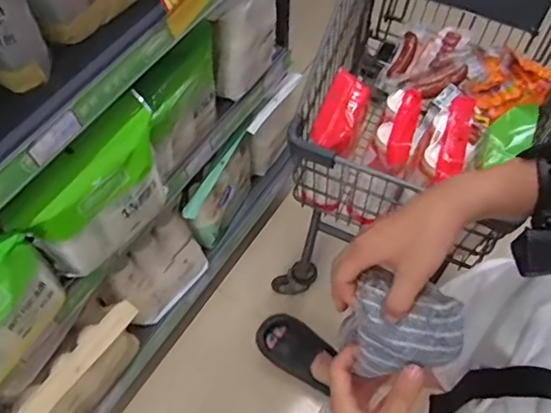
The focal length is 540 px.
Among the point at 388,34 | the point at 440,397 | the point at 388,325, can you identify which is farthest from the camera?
the point at 388,34

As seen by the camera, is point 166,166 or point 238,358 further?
point 238,358

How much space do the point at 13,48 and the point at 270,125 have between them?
69.8cm

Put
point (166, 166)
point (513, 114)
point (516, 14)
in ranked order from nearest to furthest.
point (513, 114), point (166, 166), point (516, 14)

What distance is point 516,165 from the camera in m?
0.384

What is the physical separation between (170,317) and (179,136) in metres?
0.476

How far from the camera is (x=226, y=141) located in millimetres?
1121

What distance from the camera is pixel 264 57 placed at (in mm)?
1063

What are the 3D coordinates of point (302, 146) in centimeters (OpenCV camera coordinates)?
(4.1, -9.1, 80.3)

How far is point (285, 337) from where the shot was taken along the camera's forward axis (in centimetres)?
119.4

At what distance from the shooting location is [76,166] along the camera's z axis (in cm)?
75.7

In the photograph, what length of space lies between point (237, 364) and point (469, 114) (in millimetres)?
802

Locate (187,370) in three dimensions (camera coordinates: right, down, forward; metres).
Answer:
(-0.215, 0.402, 1.318)

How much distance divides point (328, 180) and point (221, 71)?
288 mm

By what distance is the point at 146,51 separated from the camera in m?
0.736

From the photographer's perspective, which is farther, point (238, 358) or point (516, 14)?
point (238, 358)

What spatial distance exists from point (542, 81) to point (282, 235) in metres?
0.960

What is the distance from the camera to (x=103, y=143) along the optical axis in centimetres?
76.9

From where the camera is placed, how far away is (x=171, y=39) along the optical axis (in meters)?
0.762

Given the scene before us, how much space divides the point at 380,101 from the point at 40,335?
814mm

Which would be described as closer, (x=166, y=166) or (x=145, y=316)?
(x=166, y=166)

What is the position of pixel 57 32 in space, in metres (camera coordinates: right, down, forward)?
(-0.286, -0.229, 0.693)

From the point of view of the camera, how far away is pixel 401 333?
0.428m
